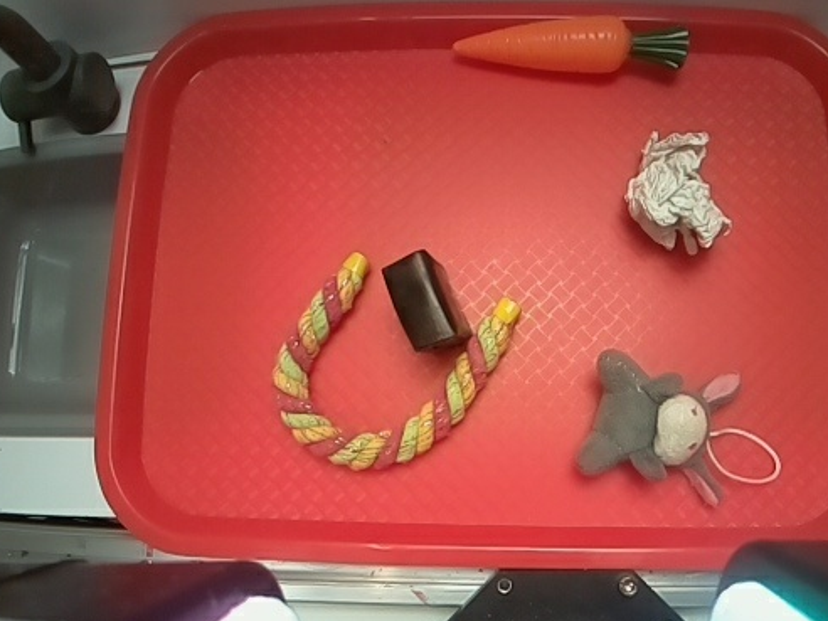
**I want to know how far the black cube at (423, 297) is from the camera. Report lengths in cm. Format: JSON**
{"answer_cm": 24.6}

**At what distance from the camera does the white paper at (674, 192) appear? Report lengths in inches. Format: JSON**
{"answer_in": 10.3}

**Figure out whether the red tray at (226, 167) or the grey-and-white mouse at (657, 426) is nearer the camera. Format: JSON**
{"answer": "grey-and-white mouse"}

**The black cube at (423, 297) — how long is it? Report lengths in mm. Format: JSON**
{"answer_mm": 45}

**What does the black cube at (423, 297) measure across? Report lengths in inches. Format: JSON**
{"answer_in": 1.0}

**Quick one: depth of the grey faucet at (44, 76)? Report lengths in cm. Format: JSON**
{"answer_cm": 27.0}

